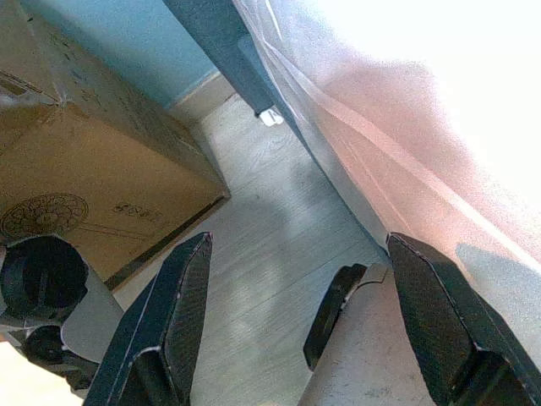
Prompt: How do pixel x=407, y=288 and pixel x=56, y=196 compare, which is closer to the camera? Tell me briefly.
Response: Looking at pixel x=407, y=288 and pixel x=56, y=196, what sits nearer the lens is pixel x=407, y=288.

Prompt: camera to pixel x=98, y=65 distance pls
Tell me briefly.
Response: The estimated depth of pixel x=98, y=65 from the camera is 51.1 cm.

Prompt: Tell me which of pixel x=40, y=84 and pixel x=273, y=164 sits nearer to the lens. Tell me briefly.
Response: Of pixel x=40, y=84 and pixel x=273, y=164, the lower depth value goes to pixel x=40, y=84.

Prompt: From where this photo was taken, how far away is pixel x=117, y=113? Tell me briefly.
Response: In camera coordinates, pixel x=117, y=113 has a depth of 41.2 cm.

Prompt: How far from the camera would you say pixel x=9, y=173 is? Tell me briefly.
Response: From the viewpoint of this photo, pixel x=9, y=173 is 33.8 cm away.

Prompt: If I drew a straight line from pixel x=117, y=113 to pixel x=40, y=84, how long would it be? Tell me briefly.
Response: Measured in 3D, the distance from pixel x=117, y=113 to pixel x=40, y=84 is 11.0 cm.

